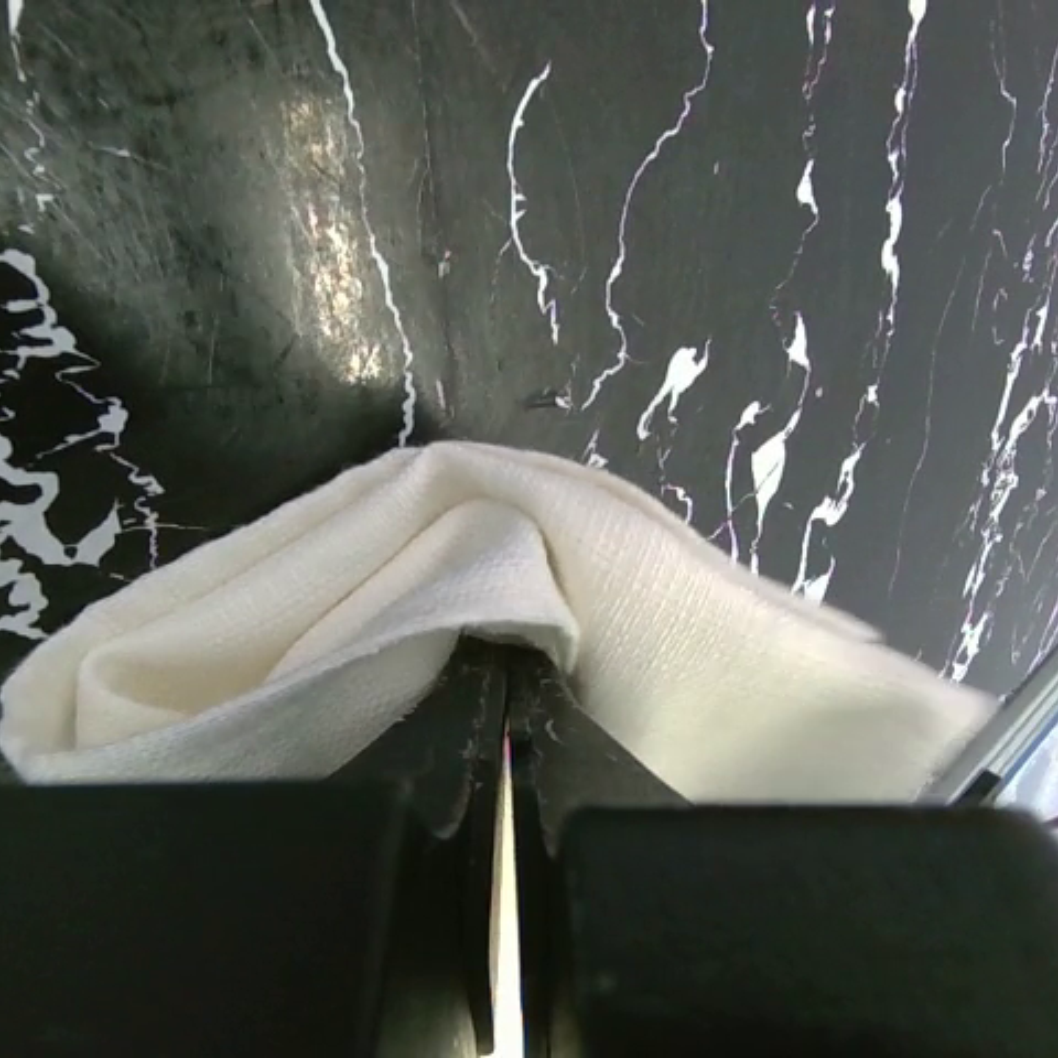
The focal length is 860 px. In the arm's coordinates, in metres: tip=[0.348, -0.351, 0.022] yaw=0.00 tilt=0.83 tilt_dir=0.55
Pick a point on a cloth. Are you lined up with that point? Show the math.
Cloth: pixel (263, 655)
Going straight down, the gripper lands at: (512, 648)
Offset right in the image ≈ -0.045 m
Offset up in the image ≈ 0.020 m
Image right, in the arm's axes = (cos(yaw), sin(yaw)) = (cos(0.00), sin(0.00)) = (1.000, 0.000)
Image up, in the arm's axes = (-sin(yaw), cos(yaw)) = (0.000, 1.000)
Move = offset right × image right + offset up × image up = -0.045 × (1.000, 0.000) + 0.020 × (0.000, 1.000) = (-0.045, 0.020) m
Goal = tip + move = (0.348, -0.351) + (-0.045, 0.020) = (0.303, -0.331) m
Length of the move = √((-0.045)² + 0.020²) = 0.049 m
Lined up (within 0.02 m)? 0.049 ≥ 0.02, so no
